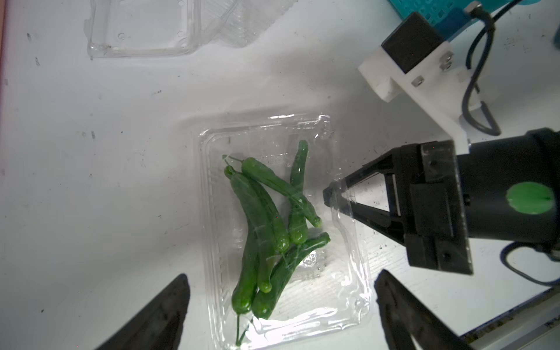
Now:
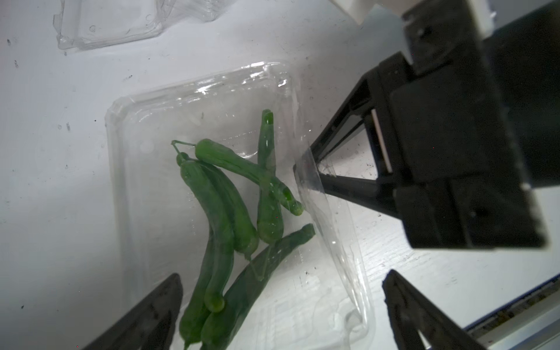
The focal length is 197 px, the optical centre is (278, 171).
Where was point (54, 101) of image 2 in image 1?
[78, 106]
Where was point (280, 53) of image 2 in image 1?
[305, 89]
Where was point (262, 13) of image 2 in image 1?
[290, 47]
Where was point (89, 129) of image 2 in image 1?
[115, 140]
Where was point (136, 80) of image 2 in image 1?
[165, 97]
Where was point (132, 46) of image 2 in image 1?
[162, 61]
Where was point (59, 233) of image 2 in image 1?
[82, 241]
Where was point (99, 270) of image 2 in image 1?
[122, 280]
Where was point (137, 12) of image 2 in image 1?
[168, 25]
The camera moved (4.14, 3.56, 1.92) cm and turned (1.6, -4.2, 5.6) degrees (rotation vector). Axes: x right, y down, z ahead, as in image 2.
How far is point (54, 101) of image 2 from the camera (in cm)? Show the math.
Same point in image 1: (78, 106)
Lens distortion: small
Corrected for the turn = (78, 106) rotated by (-1.6, 4.2, -5.6) degrees = (102, 134)
Shift in x = 102 - 54 = 48 px
Pixels from centre = 102 - 278 = -176 px
Depth = (focal length × move right - pixels from centre × move ahead) / shift = (197 × 4.14 - (-176) × 1.92) / 48 = (815.58 - (-337.92)) / 48 = 1153.5 / 48 = 24.0 cm
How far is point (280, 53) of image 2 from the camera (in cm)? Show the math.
Same point in image 1: (305, 89)
Lens distortion: small, but non-square pixels can throw off triangulation
Depth by eye ≈ 23.4 cm
